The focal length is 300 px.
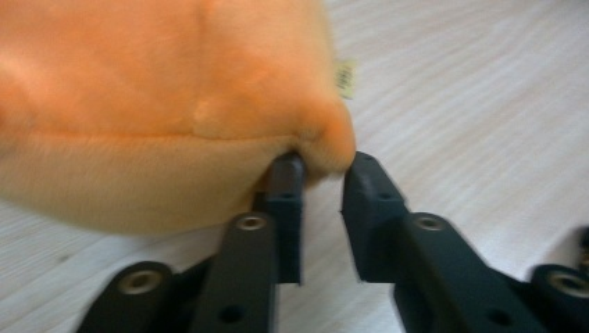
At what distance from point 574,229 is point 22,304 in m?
0.248

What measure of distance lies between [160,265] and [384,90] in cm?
15.8

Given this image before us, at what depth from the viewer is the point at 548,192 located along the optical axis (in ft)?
0.501

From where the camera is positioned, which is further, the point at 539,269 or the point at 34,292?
the point at 34,292

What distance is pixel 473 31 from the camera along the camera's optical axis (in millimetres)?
207

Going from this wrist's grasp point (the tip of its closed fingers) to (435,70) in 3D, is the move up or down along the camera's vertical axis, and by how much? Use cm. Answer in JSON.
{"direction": "up", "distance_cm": 6.8}

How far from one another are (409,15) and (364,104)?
90 millimetres

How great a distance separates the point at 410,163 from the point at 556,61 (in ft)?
0.440

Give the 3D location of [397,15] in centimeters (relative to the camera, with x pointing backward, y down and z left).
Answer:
(-21.2, -10.7, -7.3)

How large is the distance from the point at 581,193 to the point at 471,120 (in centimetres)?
6.3

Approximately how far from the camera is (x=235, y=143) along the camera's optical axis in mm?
94

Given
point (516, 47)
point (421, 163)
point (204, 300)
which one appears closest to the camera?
point (204, 300)

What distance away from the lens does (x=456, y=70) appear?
190mm

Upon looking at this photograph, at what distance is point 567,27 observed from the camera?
0.694 feet

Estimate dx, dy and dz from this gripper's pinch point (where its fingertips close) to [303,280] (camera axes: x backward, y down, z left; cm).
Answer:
(-1.7, 4.2, 0.6)

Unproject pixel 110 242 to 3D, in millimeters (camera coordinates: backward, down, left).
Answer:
(-135, 34, 83)

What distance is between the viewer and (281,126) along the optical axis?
0.095 metres

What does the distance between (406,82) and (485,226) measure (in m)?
0.093

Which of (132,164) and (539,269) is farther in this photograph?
(132,164)

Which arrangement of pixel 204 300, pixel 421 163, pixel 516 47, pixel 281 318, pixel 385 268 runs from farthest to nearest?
1. pixel 516 47
2. pixel 421 163
3. pixel 281 318
4. pixel 385 268
5. pixel 204 300

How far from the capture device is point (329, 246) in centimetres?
13.7

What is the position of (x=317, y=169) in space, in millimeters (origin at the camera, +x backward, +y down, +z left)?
(-102, 1, -8)

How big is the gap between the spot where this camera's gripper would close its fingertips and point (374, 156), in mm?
58

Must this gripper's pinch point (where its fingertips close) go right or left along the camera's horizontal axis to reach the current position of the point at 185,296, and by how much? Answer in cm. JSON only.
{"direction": "left", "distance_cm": 3.3}

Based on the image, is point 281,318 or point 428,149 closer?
point 281,318

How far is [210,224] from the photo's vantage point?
12.4 cm

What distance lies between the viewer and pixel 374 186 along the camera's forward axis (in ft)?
0.274
